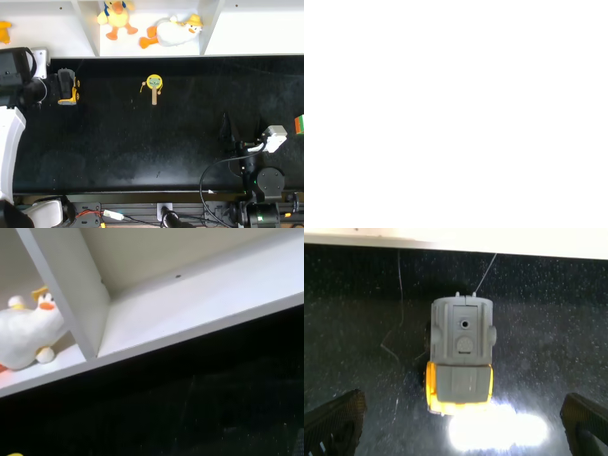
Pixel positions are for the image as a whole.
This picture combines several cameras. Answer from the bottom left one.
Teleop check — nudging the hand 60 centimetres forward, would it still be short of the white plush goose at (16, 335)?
No.
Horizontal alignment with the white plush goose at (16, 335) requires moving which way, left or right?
That's left.
